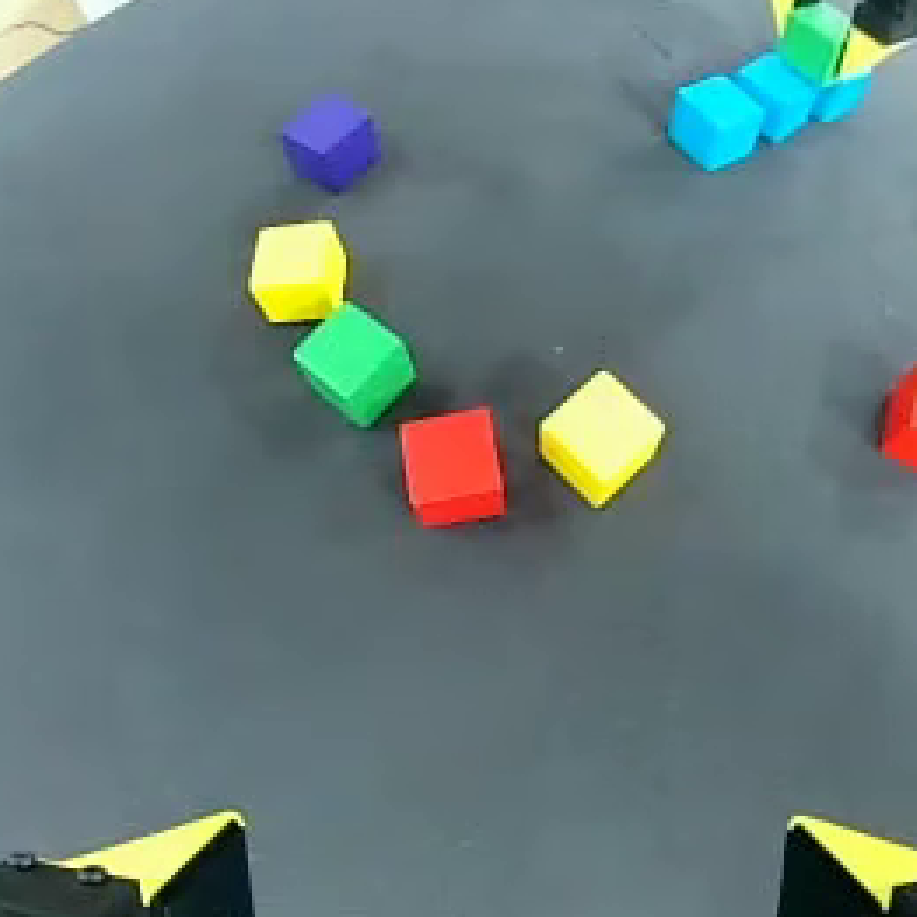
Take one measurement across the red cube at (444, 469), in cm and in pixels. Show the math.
Real size ~ 3.2 cm
Edge pixels: (405, 476), (502, 461)
Apparent size = sqrt((502 - 405)**2 + (476 - 461)**2) = 98 px
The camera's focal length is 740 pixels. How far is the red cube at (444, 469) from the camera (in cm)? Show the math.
Depth = focal length * real size / apparent size = 740 * 3.2 / 98 = 24.2 cm
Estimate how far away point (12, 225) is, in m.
0.313
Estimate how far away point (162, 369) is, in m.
0.286
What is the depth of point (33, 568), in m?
0.269
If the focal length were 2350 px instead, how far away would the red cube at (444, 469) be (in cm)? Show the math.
Depth = focal length * real size / apparent size = 2350 * 3.2 / 98 = 76.7 cm
